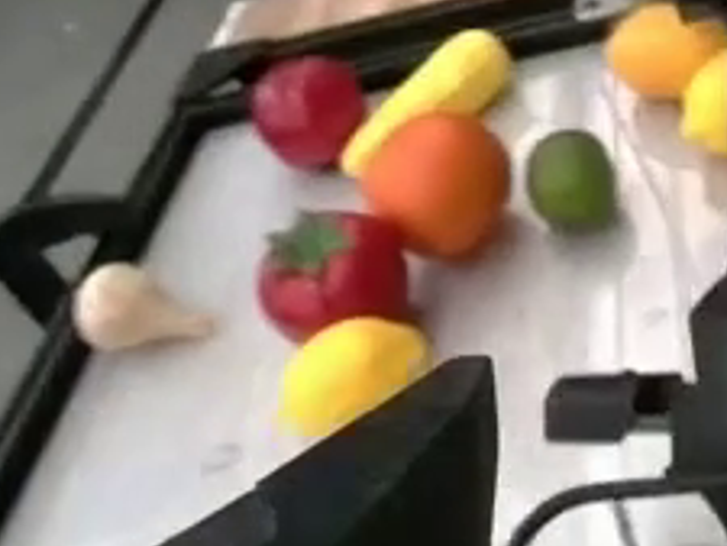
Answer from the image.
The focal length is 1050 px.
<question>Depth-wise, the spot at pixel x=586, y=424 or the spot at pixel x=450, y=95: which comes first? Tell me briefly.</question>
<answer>Should be the spot at pixel x=586, y=424.</answer>
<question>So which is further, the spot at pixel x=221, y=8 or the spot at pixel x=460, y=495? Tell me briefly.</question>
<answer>The spot at pixel x=221, y=8, I'd say.</answer>
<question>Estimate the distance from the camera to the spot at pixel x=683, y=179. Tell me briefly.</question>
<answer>I'd estimate 52.9 centimetres.</answer>
